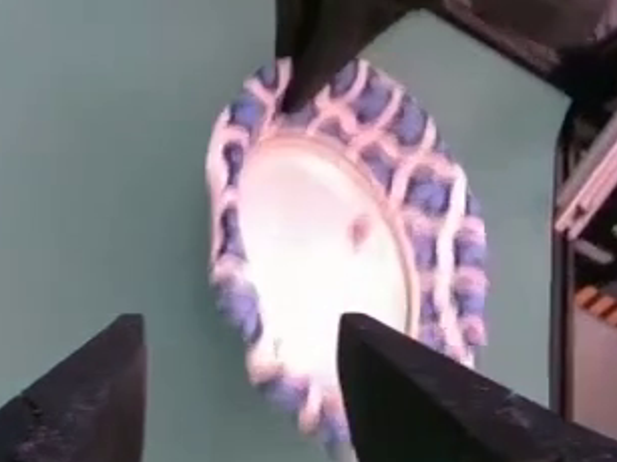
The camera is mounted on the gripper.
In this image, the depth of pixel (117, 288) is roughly 307 mm.
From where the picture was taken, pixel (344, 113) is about 308 mm away.
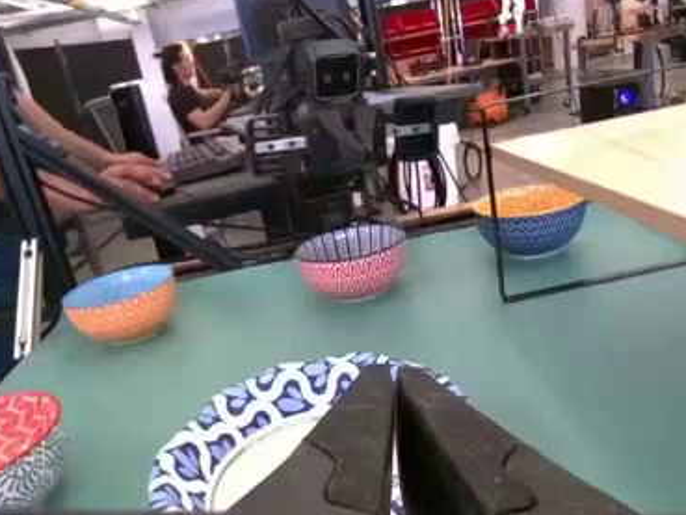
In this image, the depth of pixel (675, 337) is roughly 444 mm.
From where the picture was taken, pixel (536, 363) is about 447 mm away.
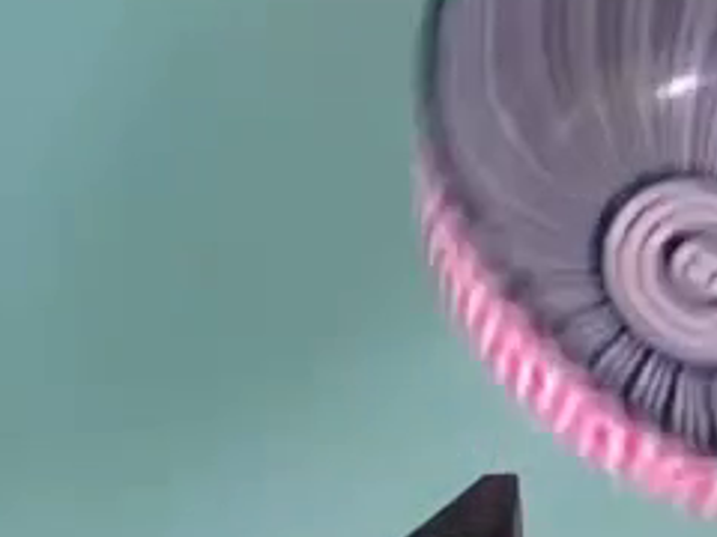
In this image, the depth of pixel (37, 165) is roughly 292 mm.
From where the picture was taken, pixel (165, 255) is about 296 mm away.
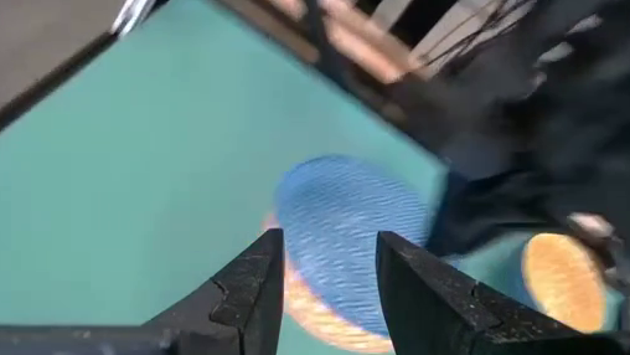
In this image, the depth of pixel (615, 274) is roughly 603 mm.
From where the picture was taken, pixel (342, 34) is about 589 mm away.
